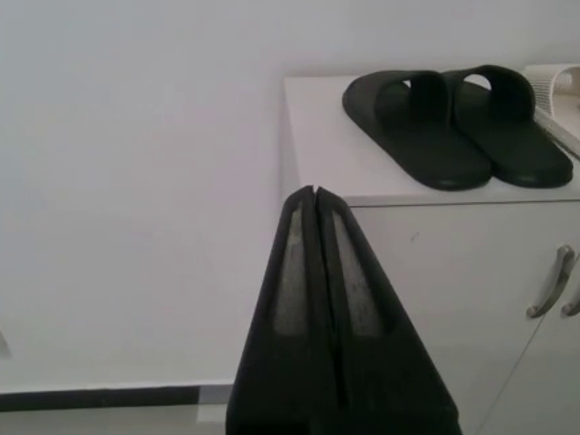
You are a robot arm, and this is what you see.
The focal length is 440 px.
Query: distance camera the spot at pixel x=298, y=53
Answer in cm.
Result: 59.9 cm.
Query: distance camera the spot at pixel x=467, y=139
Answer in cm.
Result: 42.6 cm.
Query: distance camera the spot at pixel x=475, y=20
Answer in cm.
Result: 60.2 cm.
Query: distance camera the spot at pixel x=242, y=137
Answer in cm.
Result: 65.8 cm.
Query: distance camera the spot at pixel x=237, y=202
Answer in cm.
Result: 72.2 cm.
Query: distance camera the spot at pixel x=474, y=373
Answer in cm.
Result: 55.1 cm.
